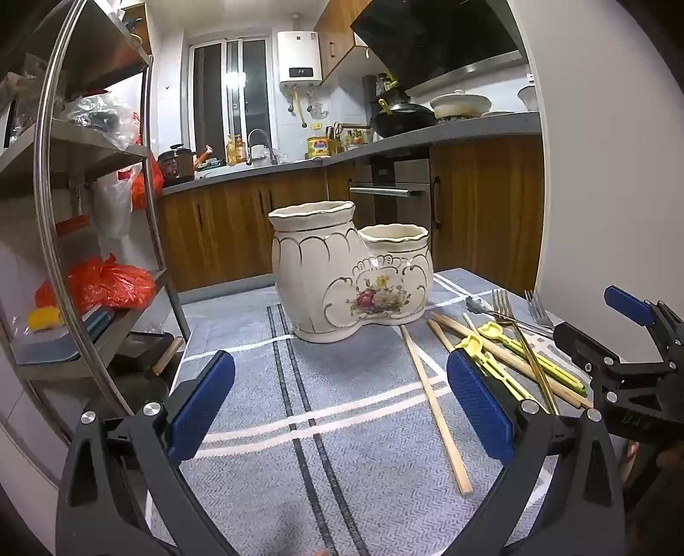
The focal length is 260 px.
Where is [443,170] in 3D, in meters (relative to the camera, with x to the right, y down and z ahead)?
(0.284, -0.299, 0.626)

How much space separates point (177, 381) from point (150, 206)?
0.76 meters

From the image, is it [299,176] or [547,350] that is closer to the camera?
[547,350]

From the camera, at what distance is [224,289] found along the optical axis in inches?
65.24

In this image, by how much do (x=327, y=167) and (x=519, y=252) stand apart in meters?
1.38

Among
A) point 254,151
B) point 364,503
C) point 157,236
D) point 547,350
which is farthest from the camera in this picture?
point 254,151

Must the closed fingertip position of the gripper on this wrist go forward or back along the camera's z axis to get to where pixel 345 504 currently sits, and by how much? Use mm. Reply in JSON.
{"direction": "back", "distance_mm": 22}

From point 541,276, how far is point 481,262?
0.26m

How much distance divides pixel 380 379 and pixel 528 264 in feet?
1.44

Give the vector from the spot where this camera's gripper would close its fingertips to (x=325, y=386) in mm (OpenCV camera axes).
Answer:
(-10, 53, 77)

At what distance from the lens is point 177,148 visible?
1.40 meters

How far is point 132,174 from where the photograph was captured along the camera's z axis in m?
0.74

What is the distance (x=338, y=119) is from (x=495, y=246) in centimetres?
181.2

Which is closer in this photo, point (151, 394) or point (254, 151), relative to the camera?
point (151, 394)

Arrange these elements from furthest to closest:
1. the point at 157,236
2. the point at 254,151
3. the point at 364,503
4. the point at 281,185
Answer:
the point at 254,151, the point at 281,185, the point at 157,236, the point at 364,503

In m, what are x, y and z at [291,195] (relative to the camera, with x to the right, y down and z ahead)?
(-0.299, -0.546, 1.604)

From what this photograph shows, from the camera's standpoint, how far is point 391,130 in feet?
3.64

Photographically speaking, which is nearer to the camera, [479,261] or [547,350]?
[547,350]

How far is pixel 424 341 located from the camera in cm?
25.3

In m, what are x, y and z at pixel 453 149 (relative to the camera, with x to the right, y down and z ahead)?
(0.293, -0.335, 0.563)

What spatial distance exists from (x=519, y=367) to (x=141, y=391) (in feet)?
2.75

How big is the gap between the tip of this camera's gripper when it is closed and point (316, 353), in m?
0.13

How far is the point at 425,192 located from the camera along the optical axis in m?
0.72

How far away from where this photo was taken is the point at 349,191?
130.6 centimetres

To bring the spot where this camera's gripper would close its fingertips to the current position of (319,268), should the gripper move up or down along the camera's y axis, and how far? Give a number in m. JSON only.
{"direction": "up", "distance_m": 0.046}

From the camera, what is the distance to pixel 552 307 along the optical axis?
307mm

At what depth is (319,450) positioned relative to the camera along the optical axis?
0.15m
